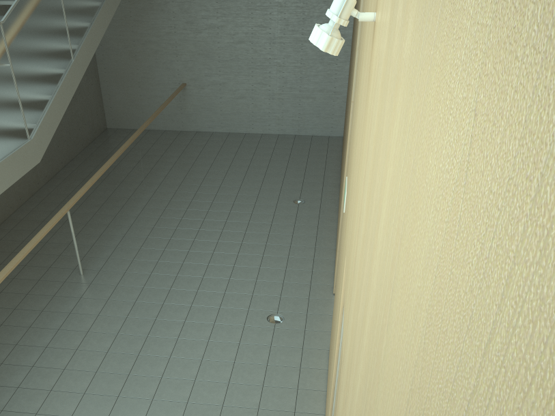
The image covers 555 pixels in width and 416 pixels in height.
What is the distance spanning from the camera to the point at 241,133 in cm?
1226

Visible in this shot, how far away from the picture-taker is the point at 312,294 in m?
6.68

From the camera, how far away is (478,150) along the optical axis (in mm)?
407

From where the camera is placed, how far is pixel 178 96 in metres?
12.1

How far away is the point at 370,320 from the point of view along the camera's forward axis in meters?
1.11

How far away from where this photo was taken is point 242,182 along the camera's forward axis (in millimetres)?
9874

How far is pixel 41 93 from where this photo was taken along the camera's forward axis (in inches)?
257

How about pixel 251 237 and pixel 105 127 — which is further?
pixel 105 127

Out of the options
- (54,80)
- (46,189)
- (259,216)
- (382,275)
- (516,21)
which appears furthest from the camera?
(46,189)

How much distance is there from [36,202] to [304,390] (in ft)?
19.1

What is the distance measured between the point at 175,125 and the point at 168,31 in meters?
1.58

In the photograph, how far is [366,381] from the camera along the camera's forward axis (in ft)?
3.40

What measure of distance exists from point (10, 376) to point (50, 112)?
2.89m

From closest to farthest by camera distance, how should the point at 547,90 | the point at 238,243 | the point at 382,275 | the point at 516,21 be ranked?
1. the point at 547,90
2. the point at 516,21
3. the point at 382,275
4. the point at 238,243

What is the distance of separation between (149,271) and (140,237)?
3.21 ft

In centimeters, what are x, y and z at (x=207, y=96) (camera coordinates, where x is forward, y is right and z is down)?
(1209, -135, -201)

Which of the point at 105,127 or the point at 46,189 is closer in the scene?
the point at 46,189

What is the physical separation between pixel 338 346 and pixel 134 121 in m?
9.91

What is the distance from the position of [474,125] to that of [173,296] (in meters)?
6.38

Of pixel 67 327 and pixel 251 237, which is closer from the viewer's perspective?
pixel 67 327

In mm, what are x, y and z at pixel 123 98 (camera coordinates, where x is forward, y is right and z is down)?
(12275, -2999, -2022)

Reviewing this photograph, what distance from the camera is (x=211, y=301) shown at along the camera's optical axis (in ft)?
21.4

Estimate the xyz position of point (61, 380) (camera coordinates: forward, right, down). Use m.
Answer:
(5.17, -2.03, 1.56)
